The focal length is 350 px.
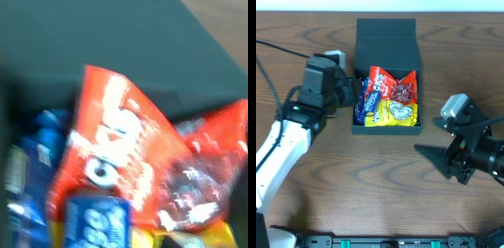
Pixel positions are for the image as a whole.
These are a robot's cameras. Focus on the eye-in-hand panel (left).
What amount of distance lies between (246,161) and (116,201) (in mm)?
123

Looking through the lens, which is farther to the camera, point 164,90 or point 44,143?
point 164,90

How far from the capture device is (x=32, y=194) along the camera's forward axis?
0.183 metres

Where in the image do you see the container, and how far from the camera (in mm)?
(64,0), 286 mm

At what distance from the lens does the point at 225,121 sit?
268 mm

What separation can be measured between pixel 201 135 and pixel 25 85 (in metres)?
0.136

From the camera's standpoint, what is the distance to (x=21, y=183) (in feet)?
0.588

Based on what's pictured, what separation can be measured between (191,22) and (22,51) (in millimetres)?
204

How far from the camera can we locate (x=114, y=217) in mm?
201

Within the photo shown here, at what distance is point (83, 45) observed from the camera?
234 millimetres

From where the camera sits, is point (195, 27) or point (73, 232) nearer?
point (73, 232)

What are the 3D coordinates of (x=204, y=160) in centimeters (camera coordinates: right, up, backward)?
(5.5, -2.5, -25.7)

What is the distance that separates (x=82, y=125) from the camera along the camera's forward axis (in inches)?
8.07

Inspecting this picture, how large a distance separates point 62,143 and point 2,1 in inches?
4.53

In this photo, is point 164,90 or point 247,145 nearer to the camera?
point 164,90

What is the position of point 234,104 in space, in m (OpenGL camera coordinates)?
(0.078, 0.014, -0.270)

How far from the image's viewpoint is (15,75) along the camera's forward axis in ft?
0.616

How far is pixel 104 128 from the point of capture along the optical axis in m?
0.212
